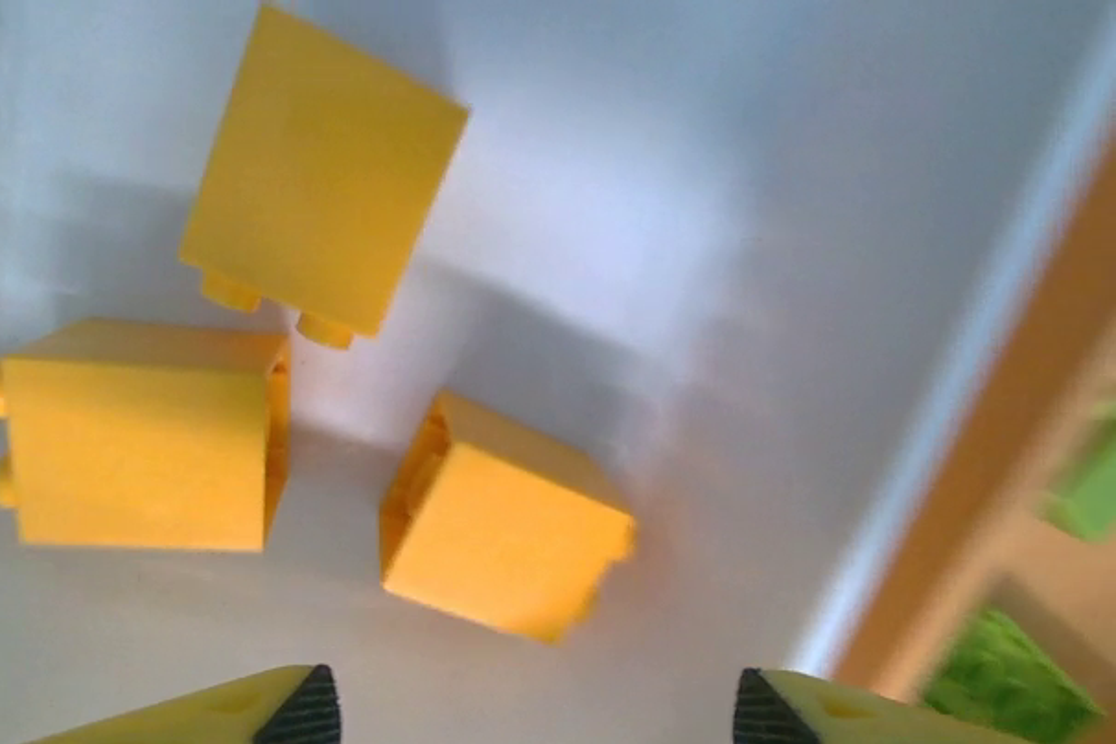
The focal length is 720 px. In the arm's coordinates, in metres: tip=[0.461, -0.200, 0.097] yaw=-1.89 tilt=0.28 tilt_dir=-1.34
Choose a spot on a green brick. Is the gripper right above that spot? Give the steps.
Green brick: pixel (1015, 673)
Where the gripper would land: (482, 556)
Gap right in the image ≈ 0.151 m
Gap up in the image ≈ -0.063 m
Image right, in the arm's axes = (cos(yaw), sin(yaw)) = (cos(-1.89), sin(-1.89)) = (-0.314, -0.949)
Image up, in the arm's axes = (-sin(yaw), cos(yaw)) = (0.949, -0.314)
Move = gap right × image right + gap up × image up = 0.151 × (-0.314, -0.949) + (-0.063) × (0.949, -0.314) = (-0.107, -0.124) m
Target = tip + move = (0.461, -0.200) + (-0.107, -0.124) = (0.354, -0.324) m
Length of the move = √((-0.107)² + (-0.124)²) = 0.164 m
Lined up (within 0.02 m)? 0.164 ≥ 0.02, so no
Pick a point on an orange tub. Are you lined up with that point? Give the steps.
Orange tub: pixel (960, 536)
Where the gripper would land: (482, 556)
Gap right in the image ≈ 0.072 m
Gap up in the image ≈ 0.011 m
Image right, in the arm's axes = (cos(yaw), sin(yaw)) = (cos(-1.89), sin(-1.89)) = (-0.314, -0.949)
Image up, in the arm's axes = (-sin(yaw), cos(yaw)) = (0.949, -0.314)
Move = gap right × image right + gap up × image up = 0.072 × (-0.314, -0.949) + 0.011 × (0.949, -0.314) = (-0.012, -0.072) m
Target = tip + move = (0.461, -0.200) + (-0.012, -0.072) = (0.449, -0.272) m
Length of the move = √((-0.012)² + (-0.072)²) = 0.073 m
Lined up (within 0.02 m)? 0.073 ≥ 0.02, so no
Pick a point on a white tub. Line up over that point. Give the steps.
White tub: pixel (713, 221)
Where the gripper would land: (482, 556)
Gap right in the image ≈ 0.054 m
Gap up in the image ≈ 0.058 m
Image right, in the arm's axes = (cos(yaw), sin(yaw)) = (cos(-1.89), sin(-1.89)) = (-0.314, -0.949)
Image up, in the arm's axes = (-sin(yaw), cos(yaw)) = (0.949, -0.314)
Move = gap right × image right + gap up × image up = 0.054 × (-0.314, -0.949) + 0.058 × (0.949, -0.314) = (0.038, -0.069) m
Target = tip + move = (0.461, -0.200) + (0.038, -0.069) = (0.499, -0.269) m
Length of the move = √(0.038² + (-0.069)²) = 0.079 m
Lined up to begin with (within 0.02 m)? 0.079 ≥ 0.02, so no
